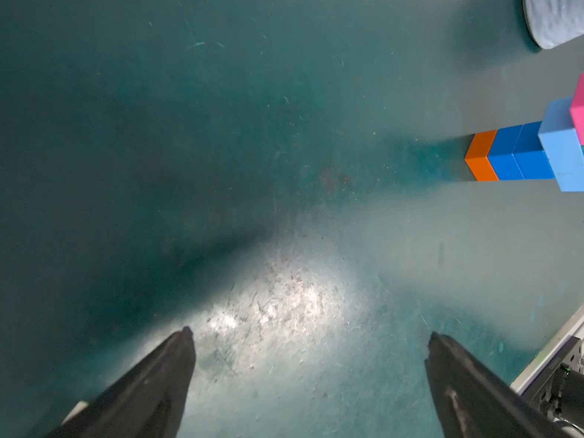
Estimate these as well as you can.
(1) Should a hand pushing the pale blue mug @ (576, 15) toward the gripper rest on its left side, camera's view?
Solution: No
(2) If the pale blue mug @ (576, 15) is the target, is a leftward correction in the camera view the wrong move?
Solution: Yes
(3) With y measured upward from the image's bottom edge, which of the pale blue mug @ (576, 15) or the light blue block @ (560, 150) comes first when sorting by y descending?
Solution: The pale blue mug
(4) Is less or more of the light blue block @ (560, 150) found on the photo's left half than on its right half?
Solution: Less
